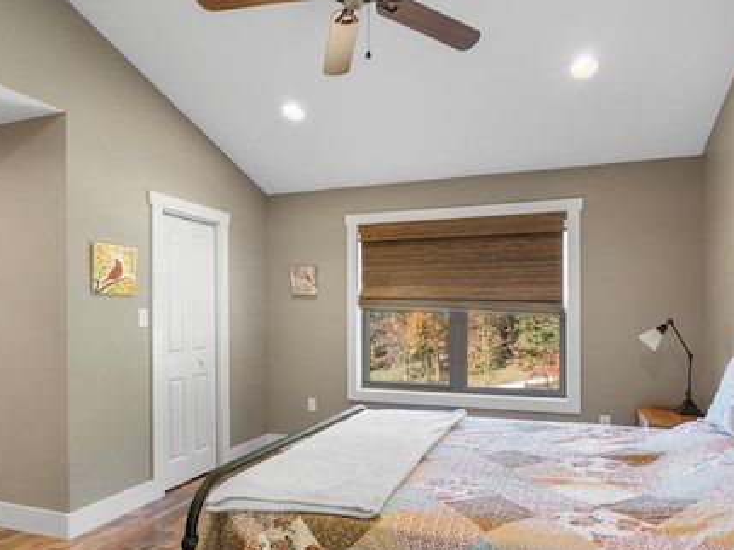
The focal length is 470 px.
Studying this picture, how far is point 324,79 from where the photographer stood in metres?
3.23

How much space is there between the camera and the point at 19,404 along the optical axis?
116 inches

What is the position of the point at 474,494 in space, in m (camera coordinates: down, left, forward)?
(0.72, -0.35, 1.46)

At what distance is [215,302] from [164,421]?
1.05 metres

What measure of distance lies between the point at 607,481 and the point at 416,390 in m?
2.63

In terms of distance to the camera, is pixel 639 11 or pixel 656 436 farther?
pixel 639 11

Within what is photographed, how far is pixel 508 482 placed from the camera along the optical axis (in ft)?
5.09

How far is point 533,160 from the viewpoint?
367 cm

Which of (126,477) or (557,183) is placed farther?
(557,183)

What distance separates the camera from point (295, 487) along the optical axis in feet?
5.06

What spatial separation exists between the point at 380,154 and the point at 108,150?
1890 mm

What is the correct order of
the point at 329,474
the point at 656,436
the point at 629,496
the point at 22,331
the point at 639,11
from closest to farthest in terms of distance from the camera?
the point at 629,496 < the point at 329,474 < the point at 656,436 < the point at 639,11 < the point at 22,331

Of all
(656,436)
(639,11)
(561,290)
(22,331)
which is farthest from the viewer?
(561,290)

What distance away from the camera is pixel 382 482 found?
5.03 ft

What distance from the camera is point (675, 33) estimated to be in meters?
2.57

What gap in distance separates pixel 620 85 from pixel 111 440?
3.91m

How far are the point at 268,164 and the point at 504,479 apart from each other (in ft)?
11.2

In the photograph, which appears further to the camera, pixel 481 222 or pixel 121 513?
pixel 481 222

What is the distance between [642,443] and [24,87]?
357 centimetres

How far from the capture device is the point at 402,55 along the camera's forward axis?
297cm

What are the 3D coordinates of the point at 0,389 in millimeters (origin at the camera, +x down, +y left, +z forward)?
(714, 2239, 3014)

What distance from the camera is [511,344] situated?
12.7 feet

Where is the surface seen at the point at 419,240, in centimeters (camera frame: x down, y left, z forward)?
(-28, -47, 409)
